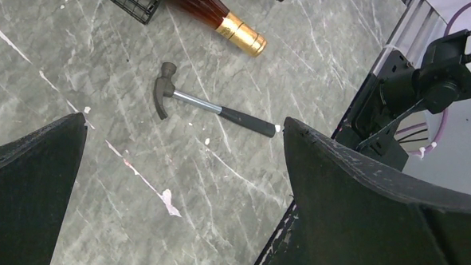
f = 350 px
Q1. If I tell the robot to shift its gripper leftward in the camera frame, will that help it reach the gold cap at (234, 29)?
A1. no

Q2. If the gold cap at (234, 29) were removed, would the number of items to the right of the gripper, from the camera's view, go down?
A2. yes

